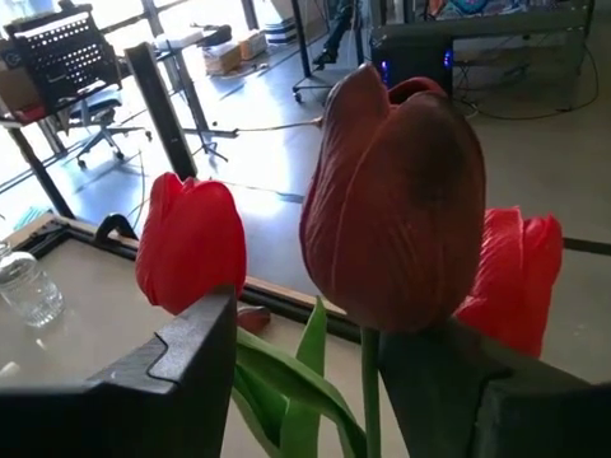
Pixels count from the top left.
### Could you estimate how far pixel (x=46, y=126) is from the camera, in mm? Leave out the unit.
3380

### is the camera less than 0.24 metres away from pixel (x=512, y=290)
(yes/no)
yes

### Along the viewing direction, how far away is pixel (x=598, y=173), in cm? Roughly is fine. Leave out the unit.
209

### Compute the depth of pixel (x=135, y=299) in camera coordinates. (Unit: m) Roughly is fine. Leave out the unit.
0.59

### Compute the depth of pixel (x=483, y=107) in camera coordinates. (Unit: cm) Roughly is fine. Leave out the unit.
290

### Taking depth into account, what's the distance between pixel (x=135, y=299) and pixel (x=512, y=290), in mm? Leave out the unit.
583

